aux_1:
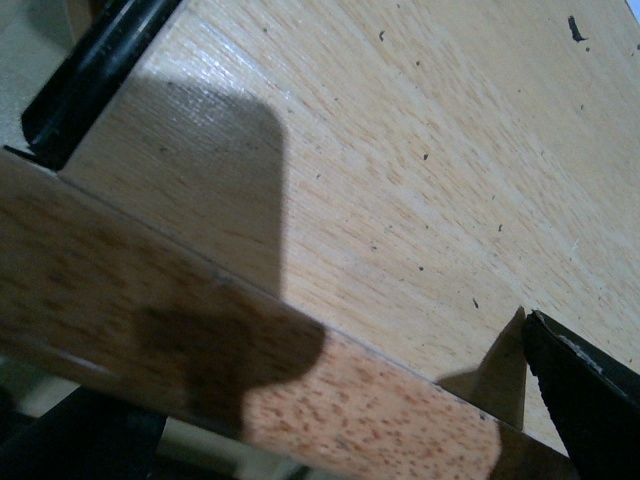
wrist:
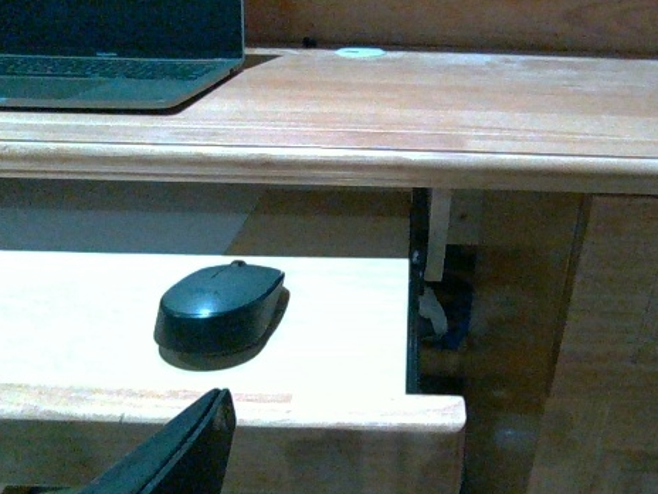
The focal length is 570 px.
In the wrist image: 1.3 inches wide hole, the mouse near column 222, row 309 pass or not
nope
